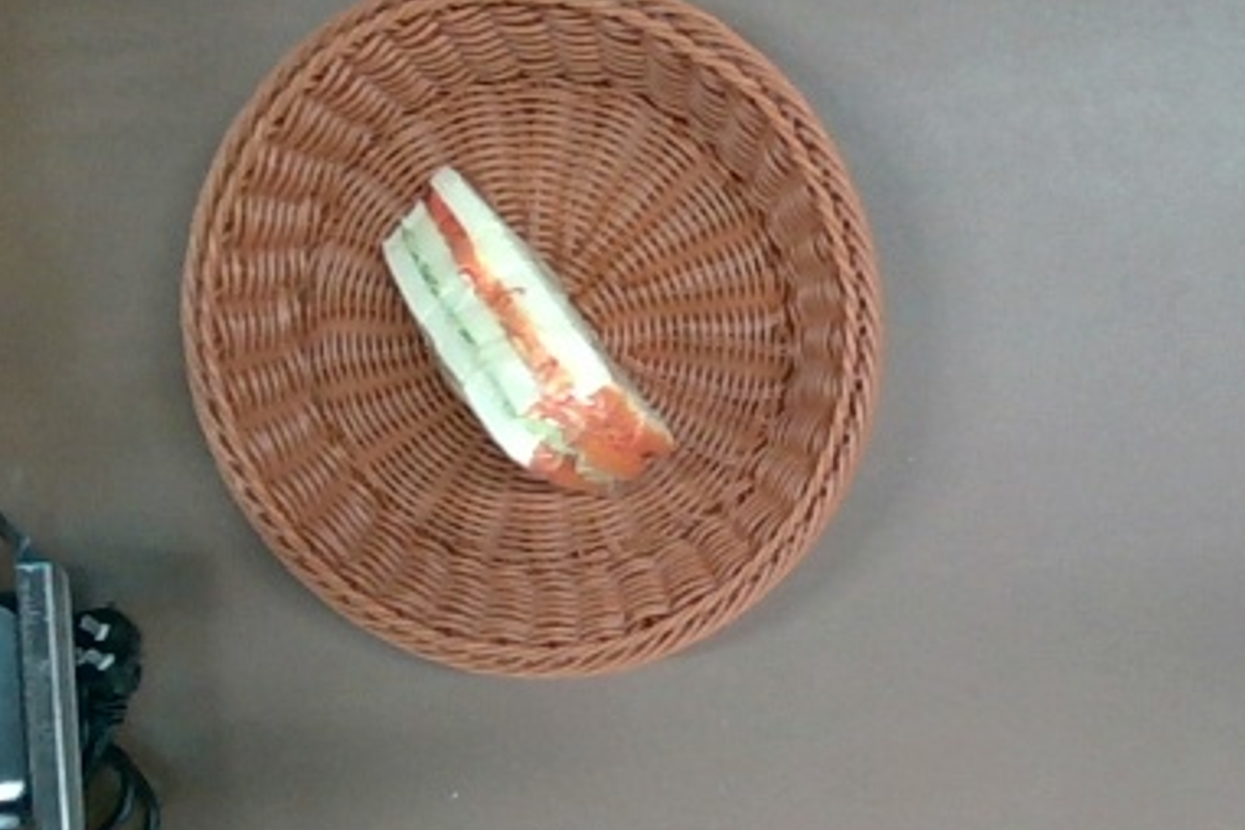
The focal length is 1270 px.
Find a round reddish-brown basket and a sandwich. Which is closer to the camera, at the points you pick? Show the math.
Round reddish-brown basket: at (717, 459), depth: about 58.1 cm
Sandwich: at (524, 331), depth: about 49.1 cm
Comparison: 49.1 < 58.1
Answer: sandwich
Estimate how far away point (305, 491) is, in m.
0.560
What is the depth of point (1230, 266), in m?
0.574
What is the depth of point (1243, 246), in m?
0.572
